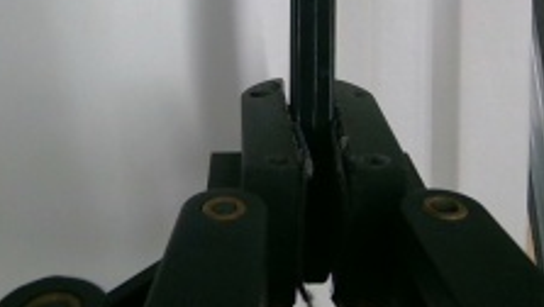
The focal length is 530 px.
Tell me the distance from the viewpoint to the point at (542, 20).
47.6 inches from the camera.

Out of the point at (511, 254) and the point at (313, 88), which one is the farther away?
The point at (313, 88) is further away.

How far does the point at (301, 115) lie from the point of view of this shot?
It's roughly 3.8 inches from the lens.

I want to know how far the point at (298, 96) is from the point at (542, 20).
About 51.6 inches apart.

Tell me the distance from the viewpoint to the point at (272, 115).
Depth: 3.8 inches.

